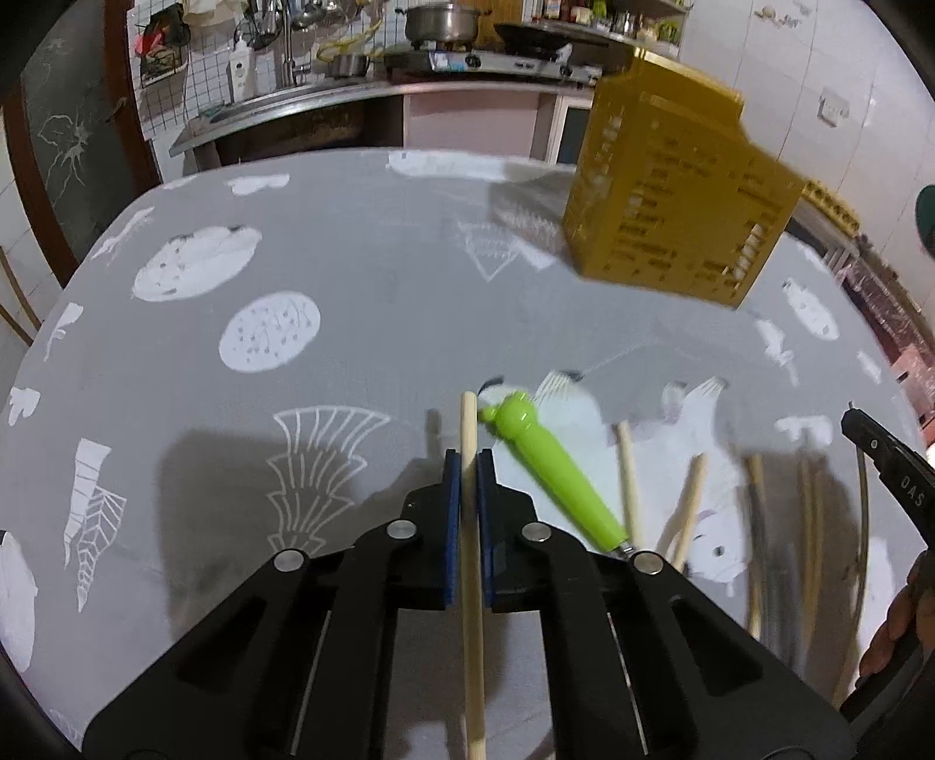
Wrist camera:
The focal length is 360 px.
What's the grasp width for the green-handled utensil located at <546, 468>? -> About 0.7 inches, judging by the image.
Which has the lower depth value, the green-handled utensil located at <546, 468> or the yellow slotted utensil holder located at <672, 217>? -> It's the green-handled utensil.
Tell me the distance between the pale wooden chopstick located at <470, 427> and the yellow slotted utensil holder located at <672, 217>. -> About 7.1 inches, straight-line.
